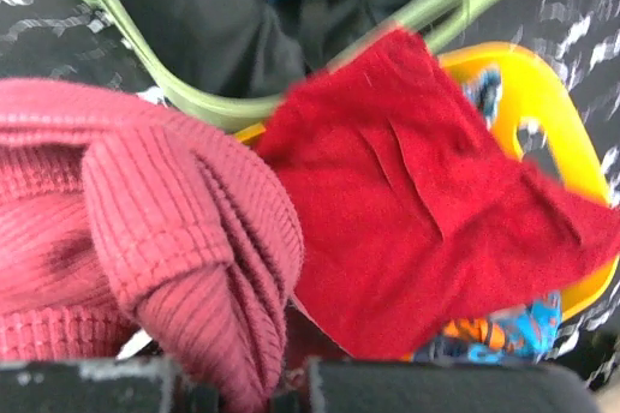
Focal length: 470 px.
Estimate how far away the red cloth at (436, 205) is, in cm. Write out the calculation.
Actual size ≈ 18.9 cm
Endpoints: (352, 61), (497, 309)
Size in the image = √((497 − 352)² + (309 − 61)²) = 287 px
Depth = focal length × actual size ÷ size in the image = 470 × 18.9 ÷ 287 = 31.0 cm
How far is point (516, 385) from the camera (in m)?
0.03
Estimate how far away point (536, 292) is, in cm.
31.2
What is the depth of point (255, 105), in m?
0.33
